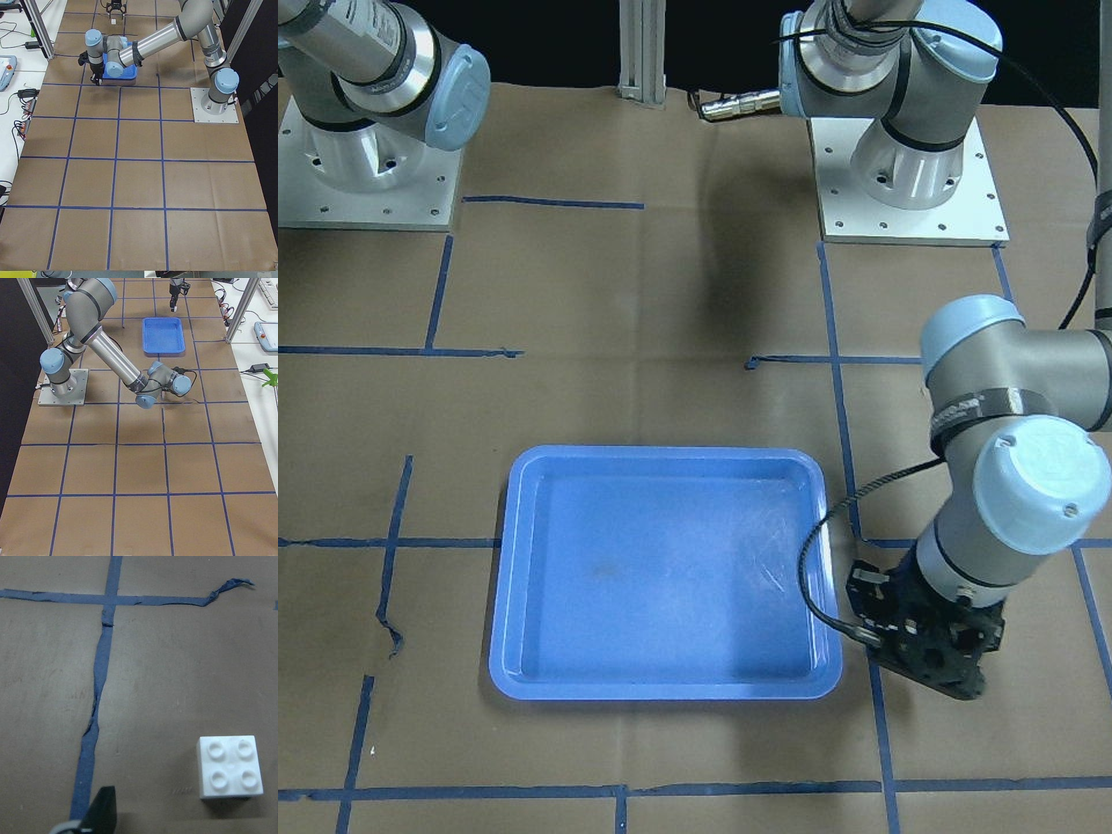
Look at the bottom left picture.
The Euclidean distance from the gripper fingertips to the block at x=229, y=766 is 0.030 metres.
